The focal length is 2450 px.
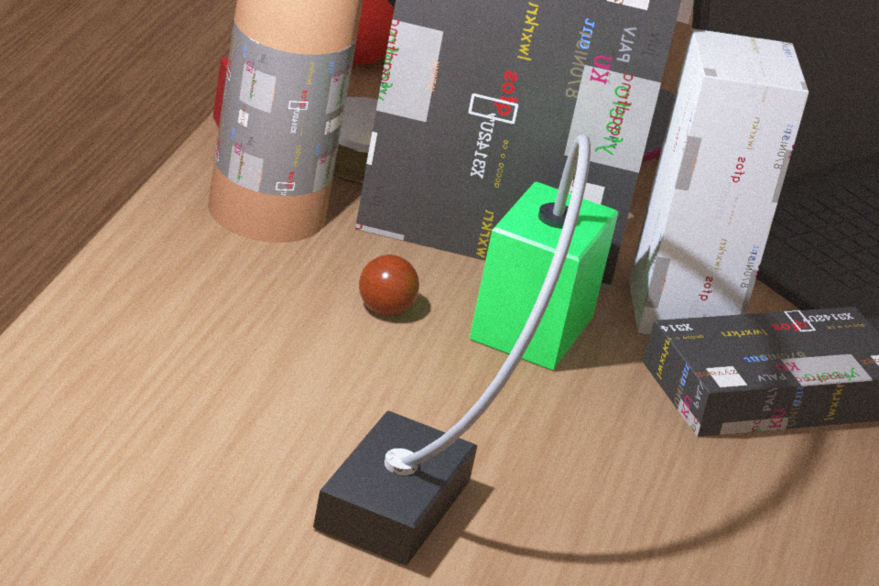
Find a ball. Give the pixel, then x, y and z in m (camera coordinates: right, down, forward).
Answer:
[388,285], at (-0.035, -0.005, 1.702)

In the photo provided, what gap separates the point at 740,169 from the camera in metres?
1.696

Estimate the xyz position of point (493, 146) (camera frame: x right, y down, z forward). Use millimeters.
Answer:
(39, -106, 1767)

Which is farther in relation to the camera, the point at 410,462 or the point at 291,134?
the point at 291,134

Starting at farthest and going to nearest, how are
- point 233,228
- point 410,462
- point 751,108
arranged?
point 233,228 > point 751,108 > point 410,462

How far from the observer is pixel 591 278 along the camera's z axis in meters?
1.719

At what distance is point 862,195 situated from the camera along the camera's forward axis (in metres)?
1.980

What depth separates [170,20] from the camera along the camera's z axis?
150.68 inches

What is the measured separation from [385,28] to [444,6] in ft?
1.002

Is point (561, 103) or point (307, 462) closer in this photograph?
point (307, 462)

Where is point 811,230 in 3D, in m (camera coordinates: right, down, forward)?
(0.292, -0.049, 1.918)

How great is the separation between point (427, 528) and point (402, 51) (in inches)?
15.51

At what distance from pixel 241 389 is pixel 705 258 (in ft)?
1.148

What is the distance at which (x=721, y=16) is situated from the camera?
1.858m

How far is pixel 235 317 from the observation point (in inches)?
66.70

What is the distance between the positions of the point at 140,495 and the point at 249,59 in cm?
36.2

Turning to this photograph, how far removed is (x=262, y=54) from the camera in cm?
171.1

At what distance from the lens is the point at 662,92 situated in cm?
208.7
